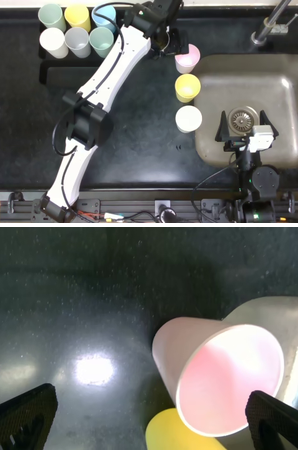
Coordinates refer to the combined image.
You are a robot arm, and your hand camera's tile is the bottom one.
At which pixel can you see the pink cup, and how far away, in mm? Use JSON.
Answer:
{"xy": [219, 376], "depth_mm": 168}

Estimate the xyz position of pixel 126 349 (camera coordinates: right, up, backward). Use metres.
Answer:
(-0.021, -0.010, -0.186)

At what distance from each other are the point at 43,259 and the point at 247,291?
196mm

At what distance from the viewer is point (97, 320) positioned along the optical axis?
0.170 m

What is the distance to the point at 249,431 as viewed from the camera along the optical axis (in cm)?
26.0

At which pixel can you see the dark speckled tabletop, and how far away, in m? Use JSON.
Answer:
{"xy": [40, 301], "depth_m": 0.151}

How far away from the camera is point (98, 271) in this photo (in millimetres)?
161

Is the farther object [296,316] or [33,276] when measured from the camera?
[296,316]

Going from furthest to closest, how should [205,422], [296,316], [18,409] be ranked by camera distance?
[296,316] → [205,422] → [18,409]

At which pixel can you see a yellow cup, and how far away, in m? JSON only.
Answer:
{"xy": [179, 428], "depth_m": 0.178}

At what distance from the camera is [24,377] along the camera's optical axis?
161 mm

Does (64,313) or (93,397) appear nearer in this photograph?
(64,313)

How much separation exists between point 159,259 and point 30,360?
0.138 metres

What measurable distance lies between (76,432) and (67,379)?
0.057 m

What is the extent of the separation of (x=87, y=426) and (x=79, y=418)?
0.013 metres

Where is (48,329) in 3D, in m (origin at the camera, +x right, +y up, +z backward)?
(-0.081, 0.007, -0.158)

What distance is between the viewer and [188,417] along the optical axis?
5.27 inches

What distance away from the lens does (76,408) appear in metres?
0.184

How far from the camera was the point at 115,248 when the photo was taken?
0.527 feet

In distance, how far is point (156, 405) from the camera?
21.2cm
